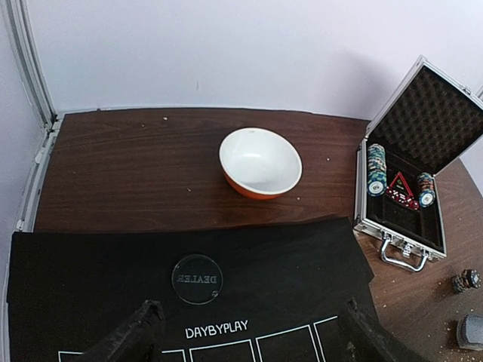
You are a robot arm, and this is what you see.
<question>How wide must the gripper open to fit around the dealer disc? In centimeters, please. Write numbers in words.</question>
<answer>Six centimetres.</answer>
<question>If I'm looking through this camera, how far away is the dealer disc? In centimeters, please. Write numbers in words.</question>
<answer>Twenty-eight centimetres.</answer>
